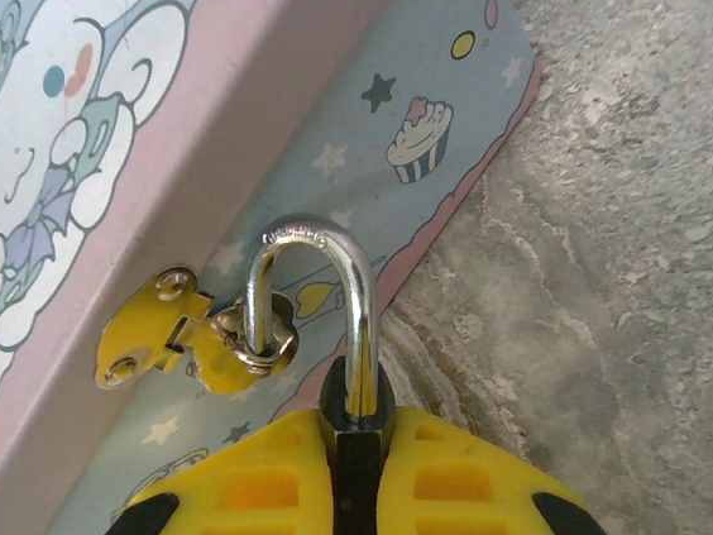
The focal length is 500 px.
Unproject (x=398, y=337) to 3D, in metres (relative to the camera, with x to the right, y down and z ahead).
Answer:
(0.010, 0.017, 0.124)

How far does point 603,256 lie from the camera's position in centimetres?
10.3

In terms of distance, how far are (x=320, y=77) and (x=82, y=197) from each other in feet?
0.123

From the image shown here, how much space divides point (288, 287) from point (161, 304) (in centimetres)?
2.5

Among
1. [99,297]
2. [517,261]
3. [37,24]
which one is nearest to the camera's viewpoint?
[99,297]

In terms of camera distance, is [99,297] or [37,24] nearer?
[99,297]

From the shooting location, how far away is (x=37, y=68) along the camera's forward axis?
8.3 centimetres

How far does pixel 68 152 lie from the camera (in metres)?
0.073

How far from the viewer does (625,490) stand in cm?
9.3

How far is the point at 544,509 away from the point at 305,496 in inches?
1.17

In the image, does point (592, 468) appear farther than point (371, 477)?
Yes

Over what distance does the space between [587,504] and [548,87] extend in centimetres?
9.0

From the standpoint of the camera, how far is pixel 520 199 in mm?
114

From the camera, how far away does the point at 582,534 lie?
0.056 m

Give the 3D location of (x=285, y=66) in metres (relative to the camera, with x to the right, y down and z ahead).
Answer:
(-0.009, -0.025, 0.061)

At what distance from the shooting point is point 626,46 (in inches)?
4.25

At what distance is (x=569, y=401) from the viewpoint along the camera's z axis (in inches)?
3.97

